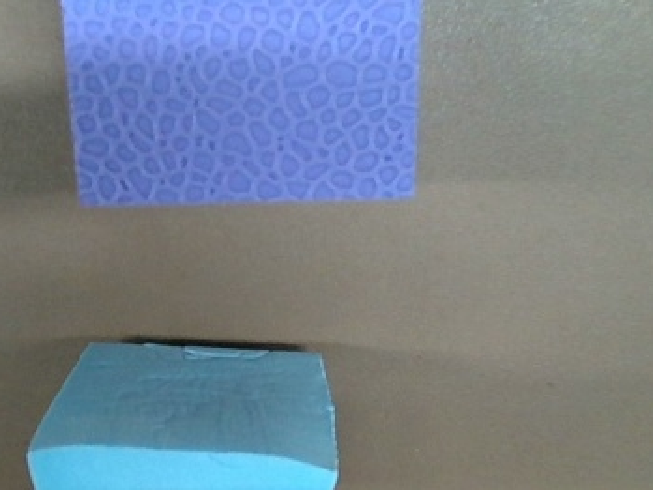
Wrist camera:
blue block position in the image = (188, 427)
the surface at (642, 86) depth estimate = 17.9 centimetres
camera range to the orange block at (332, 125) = Not visible
